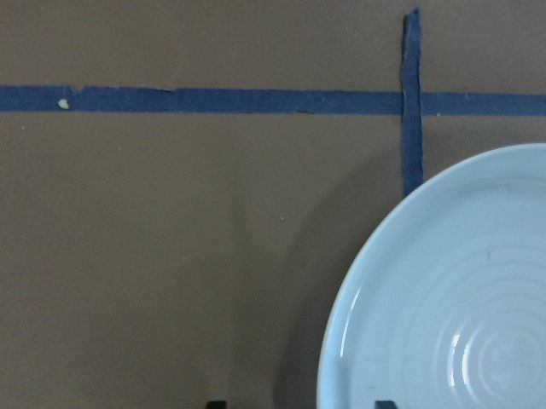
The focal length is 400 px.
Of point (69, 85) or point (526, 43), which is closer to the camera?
point (69, 85)

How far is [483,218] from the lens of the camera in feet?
0.550

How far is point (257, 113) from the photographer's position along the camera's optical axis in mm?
158

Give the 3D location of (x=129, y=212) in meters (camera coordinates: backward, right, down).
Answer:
(-0.151, -0.055, 0.002)

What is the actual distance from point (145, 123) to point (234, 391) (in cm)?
11.1

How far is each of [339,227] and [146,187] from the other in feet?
0.258

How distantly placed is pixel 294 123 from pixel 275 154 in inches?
0.59

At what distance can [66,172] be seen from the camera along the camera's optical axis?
0.482ft

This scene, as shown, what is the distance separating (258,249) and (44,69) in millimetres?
105

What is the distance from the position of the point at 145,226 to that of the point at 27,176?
4.6 centimetres

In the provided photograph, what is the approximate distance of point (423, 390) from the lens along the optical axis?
0.165m

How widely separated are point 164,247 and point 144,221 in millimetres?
12

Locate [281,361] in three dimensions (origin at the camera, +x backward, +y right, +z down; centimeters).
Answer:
(-16.0, 0.3, 6.3)

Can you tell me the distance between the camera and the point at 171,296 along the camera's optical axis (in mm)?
153

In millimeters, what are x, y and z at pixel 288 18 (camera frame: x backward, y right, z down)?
(-158, 6, -75)

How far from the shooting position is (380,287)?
6.38 inches

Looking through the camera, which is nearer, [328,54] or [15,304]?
[15,304]

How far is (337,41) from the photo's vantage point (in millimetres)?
163

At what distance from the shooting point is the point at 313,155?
0.528 feet

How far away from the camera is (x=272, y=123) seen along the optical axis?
0.515 feet

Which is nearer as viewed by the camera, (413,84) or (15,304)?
(15,304)
